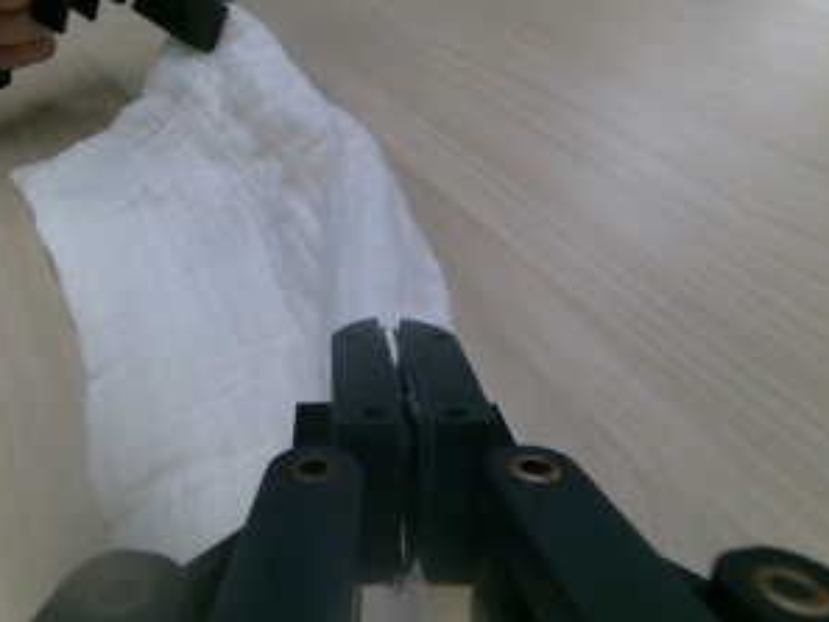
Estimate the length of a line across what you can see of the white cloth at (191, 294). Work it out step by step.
Real size ~ 12.8 cm
Opposite edges: (87, 382), (374, 142)
Apparent size = sqrt((374 - 87)**2 + (382 - 142)**2) = 374 px
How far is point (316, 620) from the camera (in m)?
0.05
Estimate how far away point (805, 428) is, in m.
0.16
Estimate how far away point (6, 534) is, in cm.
17.7
